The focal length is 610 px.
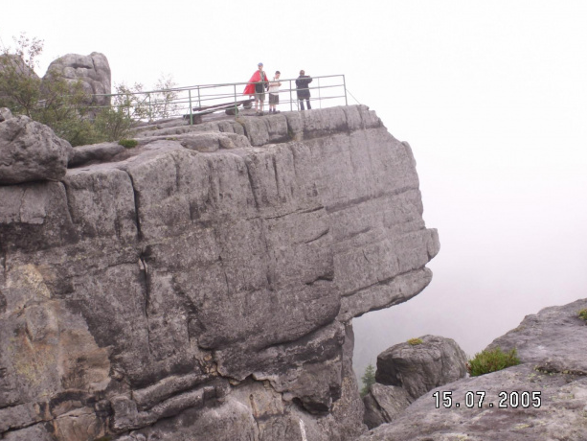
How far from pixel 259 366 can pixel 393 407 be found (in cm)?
1158

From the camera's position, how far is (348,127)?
1464 inches

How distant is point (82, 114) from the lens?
3008cm

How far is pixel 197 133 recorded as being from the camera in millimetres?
25307

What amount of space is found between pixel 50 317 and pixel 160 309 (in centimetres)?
368

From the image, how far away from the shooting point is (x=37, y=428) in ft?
64.2

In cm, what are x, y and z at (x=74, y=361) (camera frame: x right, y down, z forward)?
(-730, 470, 2020)

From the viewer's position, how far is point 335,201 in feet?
118

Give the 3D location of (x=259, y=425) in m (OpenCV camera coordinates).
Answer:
(-1.31, 8.01, 23.79)

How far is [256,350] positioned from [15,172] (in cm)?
1084

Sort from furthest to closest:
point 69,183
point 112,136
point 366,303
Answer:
point 366,303 > point 112,136 > point 69,183

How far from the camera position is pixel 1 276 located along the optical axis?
18.9 metres

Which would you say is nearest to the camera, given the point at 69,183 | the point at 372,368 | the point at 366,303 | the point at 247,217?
the point at 69,183

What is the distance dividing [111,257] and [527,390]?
1359cm

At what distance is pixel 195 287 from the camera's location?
2212 centimetres

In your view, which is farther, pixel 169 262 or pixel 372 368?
pixel 372 368

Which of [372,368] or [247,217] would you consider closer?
[247,217]

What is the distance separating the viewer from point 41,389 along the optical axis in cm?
1964

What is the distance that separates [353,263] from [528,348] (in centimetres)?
1674

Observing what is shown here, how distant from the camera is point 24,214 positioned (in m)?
19.1

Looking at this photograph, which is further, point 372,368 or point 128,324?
point 372,368

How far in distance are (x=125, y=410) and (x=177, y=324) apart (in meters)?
3.37

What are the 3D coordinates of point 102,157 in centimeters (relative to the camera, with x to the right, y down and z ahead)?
(-723, -238, 2302)
